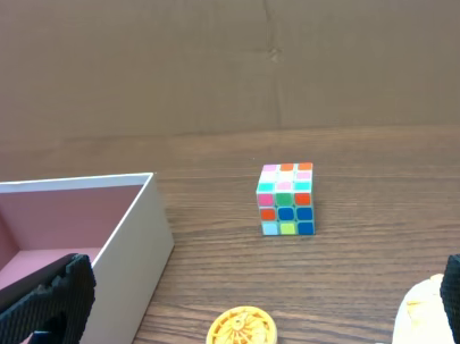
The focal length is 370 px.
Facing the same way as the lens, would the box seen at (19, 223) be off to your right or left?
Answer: left
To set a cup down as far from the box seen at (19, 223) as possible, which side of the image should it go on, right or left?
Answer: right
